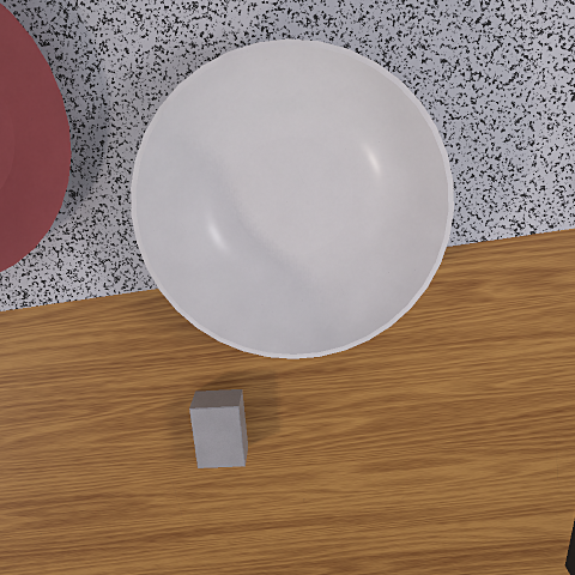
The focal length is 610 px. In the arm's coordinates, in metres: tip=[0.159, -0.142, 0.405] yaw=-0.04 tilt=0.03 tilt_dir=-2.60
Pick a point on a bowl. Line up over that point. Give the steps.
Bowl: pixel (292, 199)
Spot straight below the gripper: (297, 185)
Gap right in the picture ~ -0.003 m
Gap up in the picture ~ -0.009 m
Picture right, in the arm's axes = (cos(yaw), sin(yaw)) = (cos(-0.04), sin(-0.04)) = (0.999, -0.040)
Picture up, in the arm's axes = (-sin(yaw), cos(yaw)) = (0.040, 0.999)
Move = gap right * picture right + gap up * picture up = -0.003 * (0.999, -0.040) + (-0.009) * (0.040, 0.999) = (-0.003, -0.009) m
Goal = tip + move = (0.159, -0.142) + (-0.003, -0.009) = (0.156, -0.151) m
Distance to move = sqrt((-0.003)**2 + (-0.009)**2) = 0.009 m
Lined up already (within 0.02 m)? 0.009 < 0.02, so yes
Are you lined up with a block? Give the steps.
Block: pixel (219, 428)
Spot straight below the gripper: (297, 185)
Gap right in the picture ~ -0.048 m
Gap up in the picture ~ -0.166 m
Picture right, in the arm's axes = (cos(yaw), sin(yaw)) = (cos(-0.04), sin(-0.04)) = (0.999, -0.040)
Picture up, in the arm's axes = (-sin(yaw), cos(yaw)) = (0.040, 0.999)
Move = gap right * picture right + gap up * picture up = -0.048 * (0.999, -0.040) + (-0.166) * (0.040, 0.999) = (-0.055, -0.164) m
Goal = tip + move = (0.159, -0.142) + (-0.055, -0.164) = (0.104, -0.306) m
Distance to move = sqrt((-0.055)**2 + (-0.164)**2) = 0.173 m
Lined up (within 0.02 m)? 0.173 >= 0.02, so no
